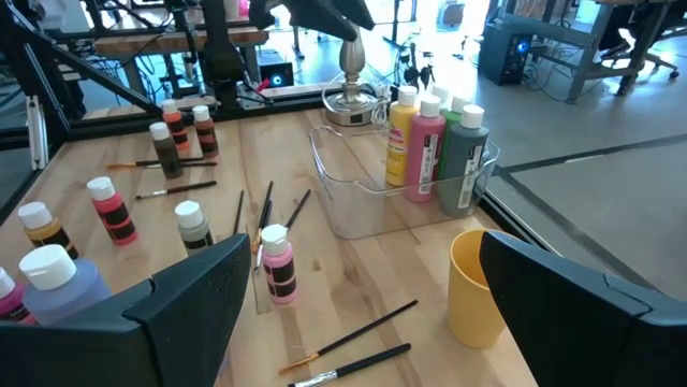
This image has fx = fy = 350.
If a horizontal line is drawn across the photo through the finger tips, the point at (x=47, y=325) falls below it.
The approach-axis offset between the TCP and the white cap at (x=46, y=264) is 12 cm.
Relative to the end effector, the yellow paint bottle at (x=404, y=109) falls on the right.
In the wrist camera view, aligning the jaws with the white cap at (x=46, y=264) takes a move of 22 cm left and 8 cm down.
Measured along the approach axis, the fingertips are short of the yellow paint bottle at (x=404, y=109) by 44 cm.
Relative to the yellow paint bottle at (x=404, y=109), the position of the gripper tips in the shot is lower.
